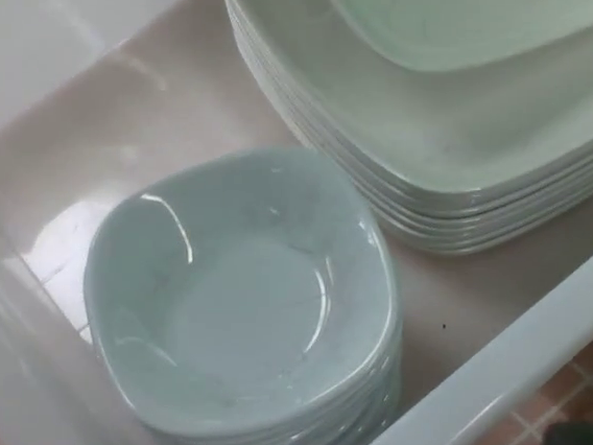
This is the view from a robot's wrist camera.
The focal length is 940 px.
* **pixel (311, 32) range from camera:** 50.8 cm.
* **farther from camera (pixel (458, 439) vs pixel (164, 294)):** Pixel (164, 294).
* **range pixel (140, 408) to pixel (311, 32):** 23.6 cm.
* **depth of pixel (65, 71):** 59.6 cm.
* **more remote of pixel (140, 408) and pixel (24, 147):** Pixel (24, 147).
* **pixel (285, 324) observed depth:** 40.0 cm.
* **Euclidean distance pixel (24, 147) to pixel (285, 324):** 27.7 cm.
